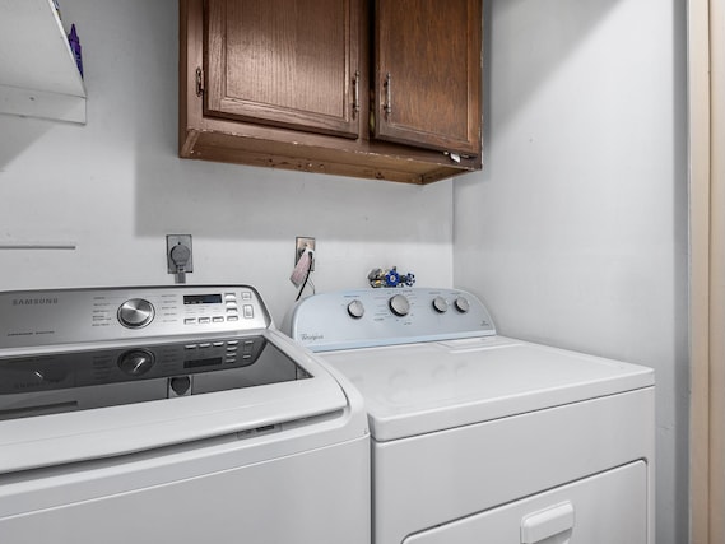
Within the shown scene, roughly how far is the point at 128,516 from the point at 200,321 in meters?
0.60

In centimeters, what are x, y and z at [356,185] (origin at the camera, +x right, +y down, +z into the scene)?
(-2, -33, 146)

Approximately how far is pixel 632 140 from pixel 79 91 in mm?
1513

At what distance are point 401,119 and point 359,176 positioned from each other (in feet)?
1.14

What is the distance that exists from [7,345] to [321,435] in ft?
2.55

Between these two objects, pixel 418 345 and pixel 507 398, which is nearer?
pixel 507 398

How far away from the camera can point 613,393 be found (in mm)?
854

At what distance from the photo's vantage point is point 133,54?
3.71ft

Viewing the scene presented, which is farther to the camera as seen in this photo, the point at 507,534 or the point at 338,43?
the point at 338,43

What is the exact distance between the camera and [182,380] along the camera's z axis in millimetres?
725

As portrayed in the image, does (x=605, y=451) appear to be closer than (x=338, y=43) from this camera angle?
Yes

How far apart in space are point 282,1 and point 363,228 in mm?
752

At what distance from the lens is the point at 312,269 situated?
1.37 m

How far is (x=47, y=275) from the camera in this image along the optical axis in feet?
3.40

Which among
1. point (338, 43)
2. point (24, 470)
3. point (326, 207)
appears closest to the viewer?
point (24, 470)

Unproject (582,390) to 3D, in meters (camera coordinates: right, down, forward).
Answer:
(0.46, 0.25, 0.81)

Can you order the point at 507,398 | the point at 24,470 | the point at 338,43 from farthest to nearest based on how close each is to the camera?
the point at 338,43 → the point at 507,398 → the point at 24,470

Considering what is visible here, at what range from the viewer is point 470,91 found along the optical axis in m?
1.28

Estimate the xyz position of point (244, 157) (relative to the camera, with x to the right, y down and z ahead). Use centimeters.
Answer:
(-38, -37, 123)

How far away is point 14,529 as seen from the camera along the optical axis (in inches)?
15.3

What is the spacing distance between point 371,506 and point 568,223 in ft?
3.33

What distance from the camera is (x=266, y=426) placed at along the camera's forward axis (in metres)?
0.52

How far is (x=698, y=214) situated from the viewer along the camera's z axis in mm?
892
